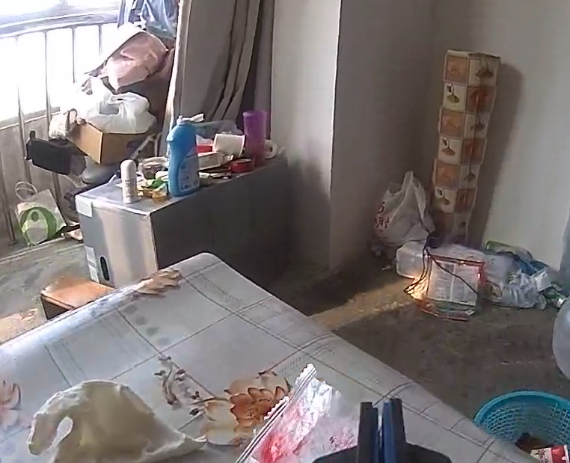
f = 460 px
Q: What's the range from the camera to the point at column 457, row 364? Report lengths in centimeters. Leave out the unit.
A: 110
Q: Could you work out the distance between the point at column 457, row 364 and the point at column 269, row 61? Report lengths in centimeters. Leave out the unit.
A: 115
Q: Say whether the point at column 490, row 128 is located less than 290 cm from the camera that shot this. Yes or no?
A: yes
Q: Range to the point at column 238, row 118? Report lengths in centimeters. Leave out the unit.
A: 161
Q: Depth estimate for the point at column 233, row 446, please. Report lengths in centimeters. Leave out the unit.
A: 32
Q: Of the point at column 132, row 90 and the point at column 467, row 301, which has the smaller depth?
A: point at column 467, row 301
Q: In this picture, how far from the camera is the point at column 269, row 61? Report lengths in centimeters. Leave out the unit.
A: 153
